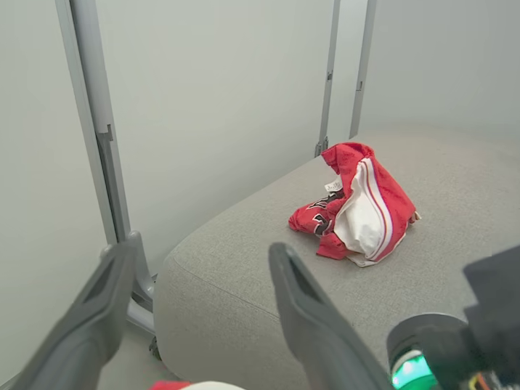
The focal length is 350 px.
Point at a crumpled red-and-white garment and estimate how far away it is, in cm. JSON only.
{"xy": [366, 203], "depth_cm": 48.9}
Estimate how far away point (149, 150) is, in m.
0.83
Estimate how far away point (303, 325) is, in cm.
7.3
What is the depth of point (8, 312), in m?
0.66
